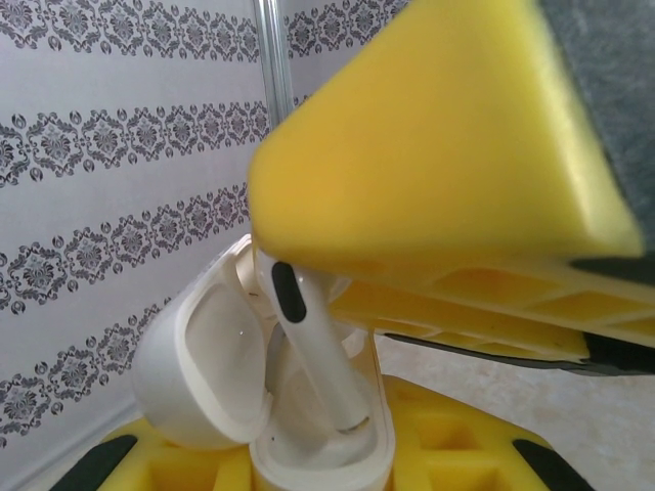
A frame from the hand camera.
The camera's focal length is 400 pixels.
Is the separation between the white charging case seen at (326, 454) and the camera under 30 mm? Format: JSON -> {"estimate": false}
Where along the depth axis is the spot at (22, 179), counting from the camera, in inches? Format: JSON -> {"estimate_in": 16.8}
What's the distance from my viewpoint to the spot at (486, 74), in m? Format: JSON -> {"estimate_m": 0.037}
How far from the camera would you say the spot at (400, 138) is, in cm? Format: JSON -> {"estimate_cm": 4.1}
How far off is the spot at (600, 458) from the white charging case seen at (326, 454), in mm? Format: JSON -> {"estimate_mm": 450}
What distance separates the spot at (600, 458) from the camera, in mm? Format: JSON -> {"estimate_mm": 380}
